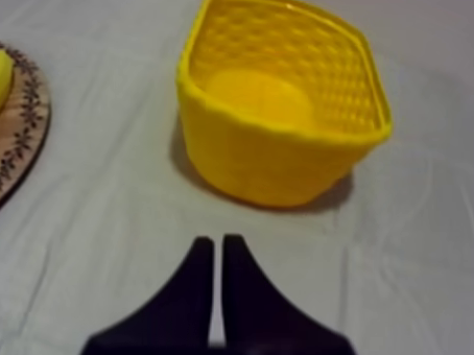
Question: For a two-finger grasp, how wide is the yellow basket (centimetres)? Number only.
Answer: 17

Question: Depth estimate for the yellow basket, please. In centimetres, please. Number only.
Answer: 28

